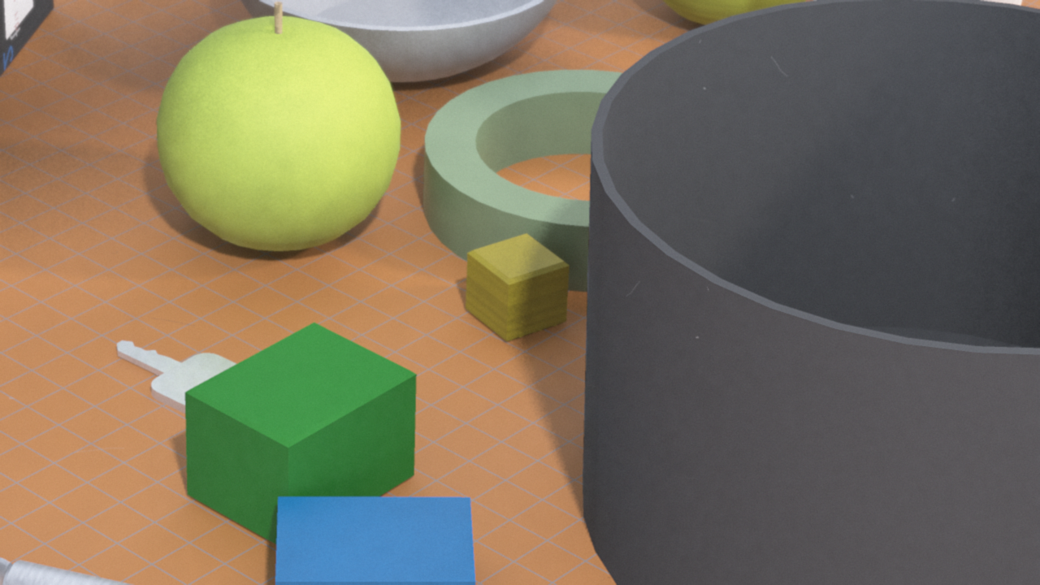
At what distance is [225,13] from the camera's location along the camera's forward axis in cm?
115.2

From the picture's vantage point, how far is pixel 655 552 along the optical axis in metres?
0.83

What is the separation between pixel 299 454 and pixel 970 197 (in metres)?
0.23

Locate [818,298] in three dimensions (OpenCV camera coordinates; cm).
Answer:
(9.2, 0.2, 96.1)

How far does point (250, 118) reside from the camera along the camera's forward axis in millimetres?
958

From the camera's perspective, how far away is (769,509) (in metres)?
0.79

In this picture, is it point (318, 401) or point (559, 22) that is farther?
point (559, 22)

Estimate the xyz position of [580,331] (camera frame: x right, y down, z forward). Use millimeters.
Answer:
(19, 12, 967)

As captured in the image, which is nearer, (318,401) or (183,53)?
(318,401)

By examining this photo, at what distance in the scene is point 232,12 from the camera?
115.3 cm

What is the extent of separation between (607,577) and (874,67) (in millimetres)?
180

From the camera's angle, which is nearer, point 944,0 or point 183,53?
point 944,0

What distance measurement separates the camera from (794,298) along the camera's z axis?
95.8cm

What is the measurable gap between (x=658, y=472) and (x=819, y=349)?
0.07 m

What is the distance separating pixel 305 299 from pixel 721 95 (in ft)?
0.52

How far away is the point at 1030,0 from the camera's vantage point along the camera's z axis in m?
1.19

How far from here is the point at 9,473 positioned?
35.02 inches

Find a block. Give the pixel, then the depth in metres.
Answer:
(374,541), 0.831 metres
